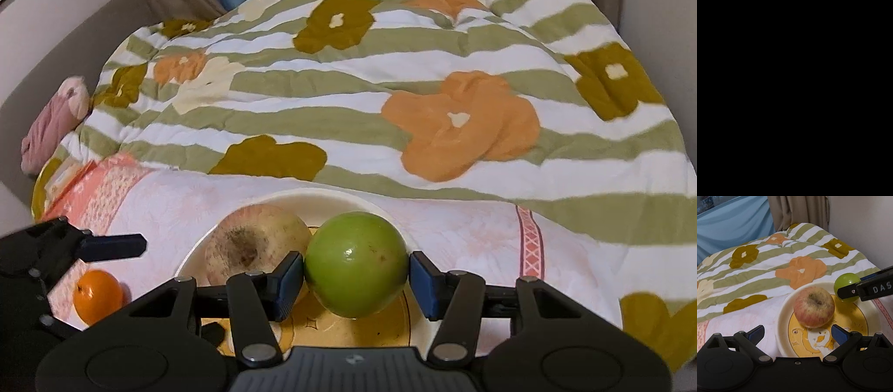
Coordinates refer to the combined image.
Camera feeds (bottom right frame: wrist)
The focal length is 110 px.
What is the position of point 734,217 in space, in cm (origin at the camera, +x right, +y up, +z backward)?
(-67.7, 87.2, -90.4)

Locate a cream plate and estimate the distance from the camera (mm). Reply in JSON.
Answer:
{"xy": [783, 316], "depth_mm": 206}

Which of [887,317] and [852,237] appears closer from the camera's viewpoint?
[887,317]

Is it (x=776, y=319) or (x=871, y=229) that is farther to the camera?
(x=871, y=229)

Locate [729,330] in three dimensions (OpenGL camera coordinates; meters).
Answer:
(-0.157, -0.083, -0.224)

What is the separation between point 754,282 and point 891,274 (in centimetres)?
58.4

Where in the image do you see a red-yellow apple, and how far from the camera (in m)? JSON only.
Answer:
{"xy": [814, 306], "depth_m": 0.166}

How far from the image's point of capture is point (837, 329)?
0.383 ft

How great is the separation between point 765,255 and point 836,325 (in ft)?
2.19

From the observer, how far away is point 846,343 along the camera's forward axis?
0.07 metres

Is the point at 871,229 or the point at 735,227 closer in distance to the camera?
the point at 871,229

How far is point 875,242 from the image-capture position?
25.59 inches

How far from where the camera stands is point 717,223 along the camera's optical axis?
0.85 m

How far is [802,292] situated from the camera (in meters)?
0.18

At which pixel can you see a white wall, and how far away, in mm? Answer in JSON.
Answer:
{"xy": [867, 226], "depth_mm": 643}

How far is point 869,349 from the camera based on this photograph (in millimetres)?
59

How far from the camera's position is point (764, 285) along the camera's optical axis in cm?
55.3

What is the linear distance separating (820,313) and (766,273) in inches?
20.18

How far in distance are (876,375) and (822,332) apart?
0.17 meters

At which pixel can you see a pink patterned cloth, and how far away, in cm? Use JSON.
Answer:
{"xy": [739, 321], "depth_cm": 23.8}

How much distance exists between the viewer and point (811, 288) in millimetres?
186
